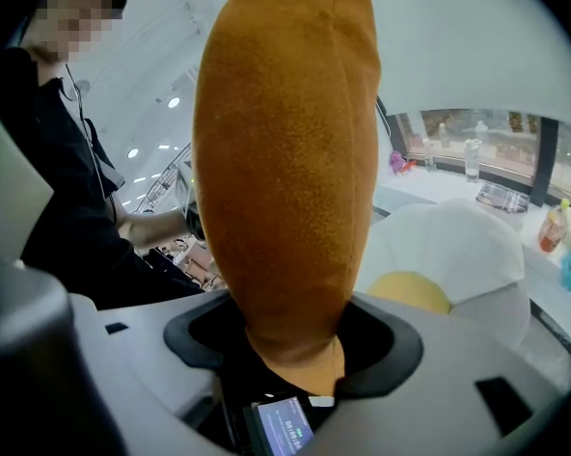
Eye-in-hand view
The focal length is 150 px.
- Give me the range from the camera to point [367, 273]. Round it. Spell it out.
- seventy-one centimetres
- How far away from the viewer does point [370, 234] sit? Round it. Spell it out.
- seventy-five centimetres
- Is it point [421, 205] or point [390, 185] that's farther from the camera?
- point [390, 185]
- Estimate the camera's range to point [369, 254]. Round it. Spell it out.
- seventy-two centimetres
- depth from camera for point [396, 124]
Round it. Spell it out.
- seventy-one centimetres
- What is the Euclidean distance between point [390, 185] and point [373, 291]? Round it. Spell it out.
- sixty-nine centimetres
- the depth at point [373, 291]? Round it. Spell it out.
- sixty-five centimetres
